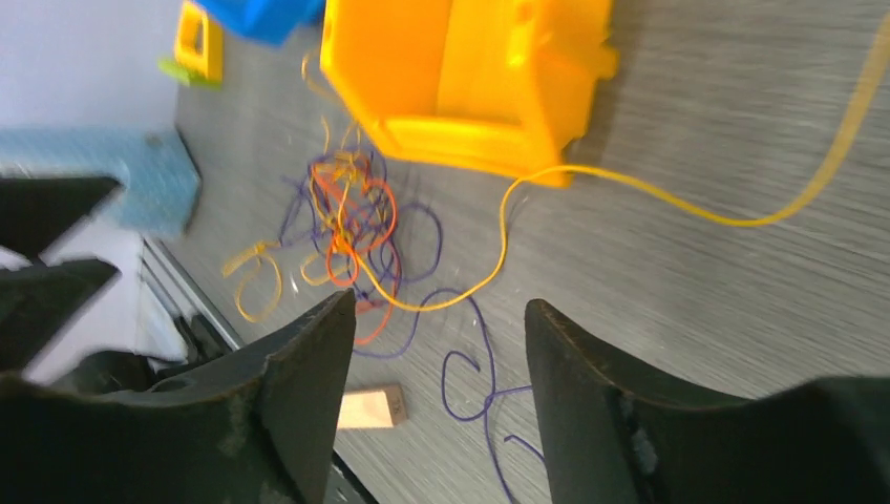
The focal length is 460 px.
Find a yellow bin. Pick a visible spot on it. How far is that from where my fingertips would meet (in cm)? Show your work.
Where the fingertips would meet: at (438, 305), depth ~ 14.9 cm
Yellow bin: at (462, 76), depth ~ 26.3 cm
Forward = object depth - fingertip depth = 26.3 - 14.9 = 11.4 cm
Right of the fingertips ~ 1.2 cm
Down from the fingertips ~ -12.0 cm
Distance = sqrt(forward**2 + right**2 + down**2) = sqrt(11.4**2 + 1.2**2 + (-12.0)**2) = 16.6 cm
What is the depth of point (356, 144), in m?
0.333
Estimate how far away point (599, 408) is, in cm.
7.6
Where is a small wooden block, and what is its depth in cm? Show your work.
Pixel: (372, 408)
Edge pixels: (371, 389), (372, 427)
Size in pixels = sqrt((372 - 371)**2 + (427 - 389)**2) = 38 px
Physical size ~ 2.7 cm
Distance = focal length * physical size / size in pixels = 460 * 2.7 / 38 = 32.7 cm
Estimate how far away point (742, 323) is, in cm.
18.1
